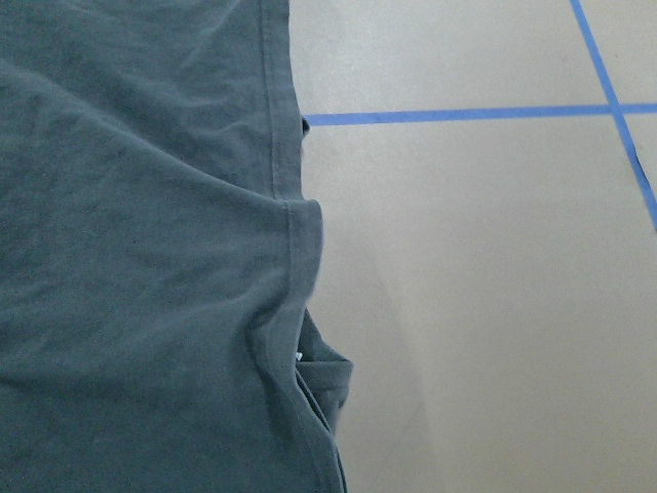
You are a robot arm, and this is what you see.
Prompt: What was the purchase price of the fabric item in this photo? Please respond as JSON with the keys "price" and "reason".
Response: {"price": null, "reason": "The price cannot be determined from the photo."}

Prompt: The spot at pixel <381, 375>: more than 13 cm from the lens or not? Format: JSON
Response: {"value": true}

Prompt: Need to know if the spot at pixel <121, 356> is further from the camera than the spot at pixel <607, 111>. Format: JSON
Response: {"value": false}

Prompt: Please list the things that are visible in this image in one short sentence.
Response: A dark grey-green piece of fabric and strips of blue tape on a pale surface are visible.

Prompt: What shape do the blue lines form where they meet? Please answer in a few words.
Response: A slanted cross.

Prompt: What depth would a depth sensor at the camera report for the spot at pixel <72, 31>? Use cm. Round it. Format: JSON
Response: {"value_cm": 33}

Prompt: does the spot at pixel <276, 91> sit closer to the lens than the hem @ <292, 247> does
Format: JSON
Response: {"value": false}

